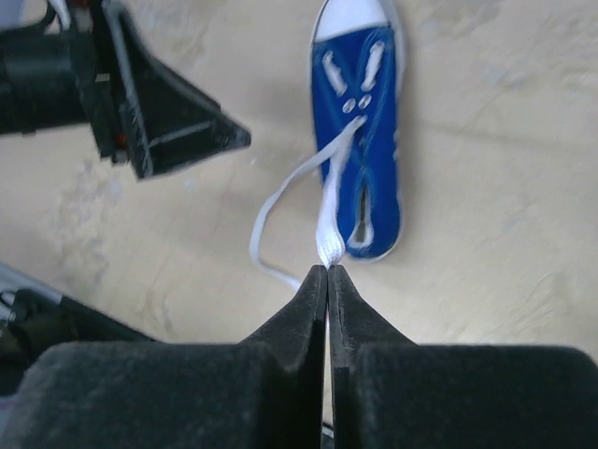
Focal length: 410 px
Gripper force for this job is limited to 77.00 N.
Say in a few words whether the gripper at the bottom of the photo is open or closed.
Closed

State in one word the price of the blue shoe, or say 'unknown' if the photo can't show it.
Unknown

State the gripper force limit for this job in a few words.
77.00 N

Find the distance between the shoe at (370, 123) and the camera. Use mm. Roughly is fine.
335 mm

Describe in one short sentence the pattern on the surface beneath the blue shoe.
The surface is tan with a mottled pattern of paler patches.

